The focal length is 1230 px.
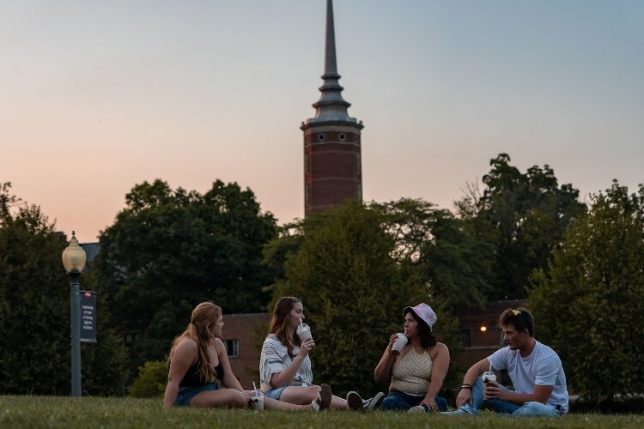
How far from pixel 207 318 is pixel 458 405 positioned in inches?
121

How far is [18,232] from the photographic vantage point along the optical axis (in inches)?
1699

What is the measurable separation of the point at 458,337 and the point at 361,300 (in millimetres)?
7778

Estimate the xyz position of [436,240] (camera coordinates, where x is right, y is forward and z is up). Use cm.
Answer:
(653, 7031, -149)

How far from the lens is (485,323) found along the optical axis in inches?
2849

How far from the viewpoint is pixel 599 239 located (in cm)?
5025

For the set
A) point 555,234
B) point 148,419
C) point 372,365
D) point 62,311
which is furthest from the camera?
point 555,234

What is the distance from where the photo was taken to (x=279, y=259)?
7575 centimetres

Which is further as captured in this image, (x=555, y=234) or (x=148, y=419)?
(x=555, y=234)

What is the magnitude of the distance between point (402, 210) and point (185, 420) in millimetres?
62397

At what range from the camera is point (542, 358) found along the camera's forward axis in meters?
14.1

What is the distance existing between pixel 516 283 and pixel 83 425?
6912cm

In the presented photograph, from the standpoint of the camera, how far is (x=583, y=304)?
49.0 m

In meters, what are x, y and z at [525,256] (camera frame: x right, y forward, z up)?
(12.86, 78.12, -2.64)

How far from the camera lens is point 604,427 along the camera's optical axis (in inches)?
460

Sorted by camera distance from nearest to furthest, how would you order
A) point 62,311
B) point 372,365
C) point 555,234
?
1. point 62,311
2. point 372,365
3. point 555,234

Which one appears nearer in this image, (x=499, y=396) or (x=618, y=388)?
(x=499, y=396)

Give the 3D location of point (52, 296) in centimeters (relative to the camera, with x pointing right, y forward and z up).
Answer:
(-934, 4281, -284)

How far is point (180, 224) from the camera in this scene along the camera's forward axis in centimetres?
7731

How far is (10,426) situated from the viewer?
11.0 meters

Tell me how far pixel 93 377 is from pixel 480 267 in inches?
1362

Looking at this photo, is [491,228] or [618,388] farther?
[491,228]

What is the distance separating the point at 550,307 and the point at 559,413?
36706 millimetres
